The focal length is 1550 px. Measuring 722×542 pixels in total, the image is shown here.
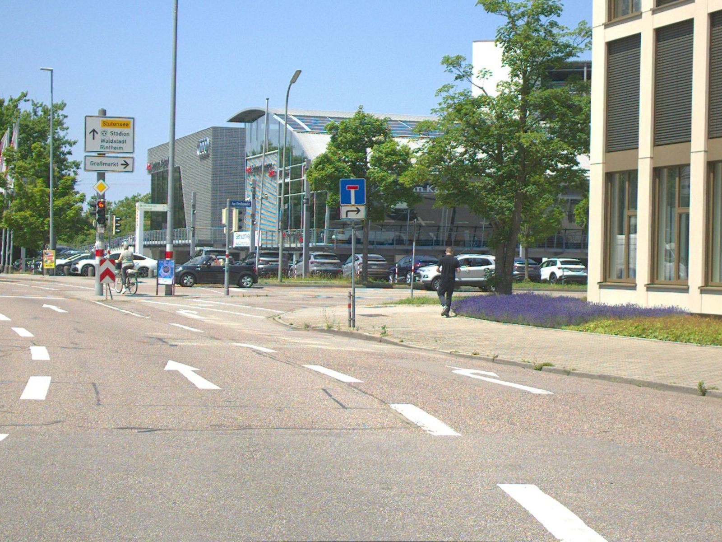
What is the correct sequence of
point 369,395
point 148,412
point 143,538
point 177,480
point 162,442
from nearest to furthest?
point 143,538 → point 177,480 → point 162,442 → point 148,412 → point 369,395

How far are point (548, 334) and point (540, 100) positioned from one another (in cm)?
2369

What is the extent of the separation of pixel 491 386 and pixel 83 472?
8.84 metres

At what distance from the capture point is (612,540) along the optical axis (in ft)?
25.8

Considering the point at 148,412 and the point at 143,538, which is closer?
the point at 143,538

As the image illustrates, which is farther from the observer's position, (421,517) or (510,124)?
(510,124)

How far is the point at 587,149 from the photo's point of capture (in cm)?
5276

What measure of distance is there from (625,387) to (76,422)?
804 cm

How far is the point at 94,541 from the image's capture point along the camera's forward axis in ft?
25.1

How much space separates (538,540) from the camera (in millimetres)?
7901

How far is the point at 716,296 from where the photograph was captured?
3686 cm

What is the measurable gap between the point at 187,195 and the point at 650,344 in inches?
1173

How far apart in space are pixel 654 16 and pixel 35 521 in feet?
112

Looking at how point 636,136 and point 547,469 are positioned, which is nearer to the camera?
point 547,469

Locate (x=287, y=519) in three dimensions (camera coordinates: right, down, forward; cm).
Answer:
(-40, 133, 835)

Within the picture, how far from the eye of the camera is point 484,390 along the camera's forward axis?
17593 mm

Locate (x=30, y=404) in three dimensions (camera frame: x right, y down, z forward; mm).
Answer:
(-3047, 1222, 14294)

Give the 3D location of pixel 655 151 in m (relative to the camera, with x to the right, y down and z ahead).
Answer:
(7.62, -3.07, 39.89)

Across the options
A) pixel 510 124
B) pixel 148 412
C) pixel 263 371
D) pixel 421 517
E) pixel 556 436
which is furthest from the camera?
pixel 510 124

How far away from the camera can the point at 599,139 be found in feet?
172

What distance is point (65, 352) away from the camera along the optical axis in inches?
845

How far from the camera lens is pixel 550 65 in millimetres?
54065

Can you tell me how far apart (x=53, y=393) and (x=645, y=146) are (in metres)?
27.8
